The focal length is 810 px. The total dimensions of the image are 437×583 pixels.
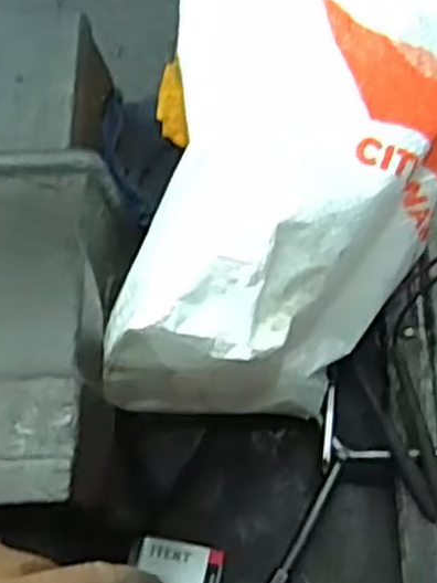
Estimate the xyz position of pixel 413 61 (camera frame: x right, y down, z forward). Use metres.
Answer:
(0.103, -0.122, 0.413)

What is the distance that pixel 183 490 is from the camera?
21.63 inches

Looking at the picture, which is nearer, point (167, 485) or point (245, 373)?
point (245, 373)

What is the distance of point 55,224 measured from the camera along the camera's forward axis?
15.08 inches

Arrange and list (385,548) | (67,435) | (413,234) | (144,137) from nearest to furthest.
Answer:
(67,435)
(413,234)
(385,548)
(144,137)

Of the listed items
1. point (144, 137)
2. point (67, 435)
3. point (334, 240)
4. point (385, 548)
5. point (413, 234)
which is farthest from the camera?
point (144, 137)

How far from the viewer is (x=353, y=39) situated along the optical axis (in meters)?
0.41

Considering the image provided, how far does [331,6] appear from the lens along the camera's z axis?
405 millimetres

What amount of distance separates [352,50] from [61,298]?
19.3 cm

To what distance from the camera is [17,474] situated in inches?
11.69

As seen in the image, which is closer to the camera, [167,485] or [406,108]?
[406,108]

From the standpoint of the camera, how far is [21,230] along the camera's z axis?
1.250ft

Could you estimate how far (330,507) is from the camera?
0.55m

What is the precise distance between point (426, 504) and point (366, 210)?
8.60 inches

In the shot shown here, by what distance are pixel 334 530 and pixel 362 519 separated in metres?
0.02

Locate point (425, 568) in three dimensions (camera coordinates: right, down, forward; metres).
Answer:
(0.130, 0.174, 0.506)

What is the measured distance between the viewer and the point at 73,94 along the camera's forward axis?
0.49 metres

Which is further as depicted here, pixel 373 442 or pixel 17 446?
pixel 373 442

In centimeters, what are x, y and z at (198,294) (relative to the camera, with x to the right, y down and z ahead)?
(-0.9, 0.1, 35.5)

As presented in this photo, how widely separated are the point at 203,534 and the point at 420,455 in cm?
15.1

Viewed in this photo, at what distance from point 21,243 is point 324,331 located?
187mm

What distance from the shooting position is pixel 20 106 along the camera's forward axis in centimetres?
49.5
